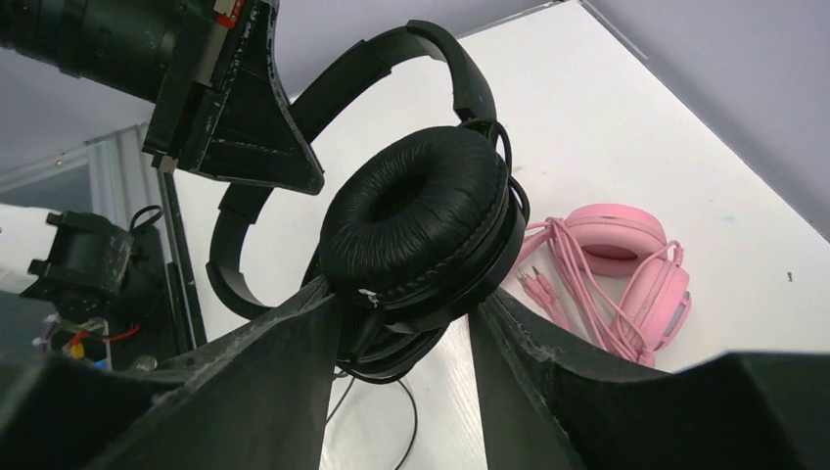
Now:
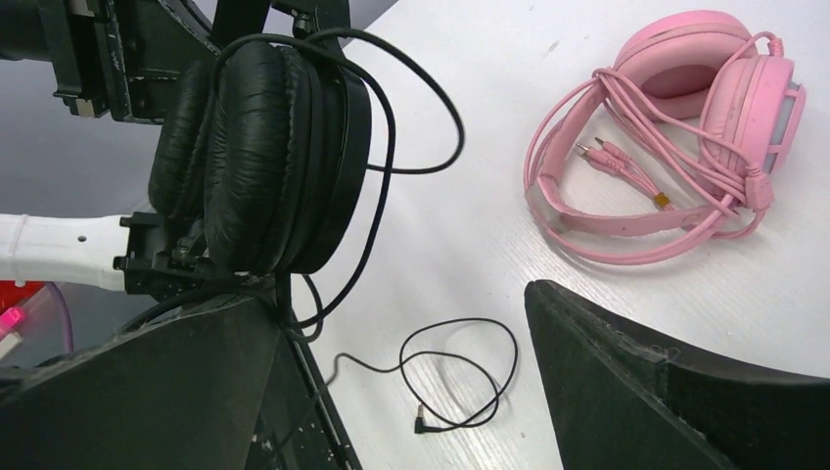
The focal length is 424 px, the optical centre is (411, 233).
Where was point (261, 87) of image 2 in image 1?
moved
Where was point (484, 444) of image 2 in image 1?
out of view
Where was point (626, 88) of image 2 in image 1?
[571, 242]
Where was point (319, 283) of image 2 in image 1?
hidden
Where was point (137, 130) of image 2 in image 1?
[67, 90]
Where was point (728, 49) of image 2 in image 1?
[651, 248]
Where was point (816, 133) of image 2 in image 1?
[685, 320]
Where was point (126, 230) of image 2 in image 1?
[53, 230]
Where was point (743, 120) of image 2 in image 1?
[651, 314]
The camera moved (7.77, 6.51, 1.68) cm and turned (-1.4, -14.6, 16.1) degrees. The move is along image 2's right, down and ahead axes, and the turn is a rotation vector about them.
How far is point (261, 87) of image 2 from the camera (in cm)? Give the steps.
Match in image 1: it moved, so can't triangulate
Estimated depth: about 11.2 cm
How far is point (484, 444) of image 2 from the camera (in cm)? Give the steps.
Match in image 1: out of view, so can't triangulate
Estimated depth: about 35.9 cm
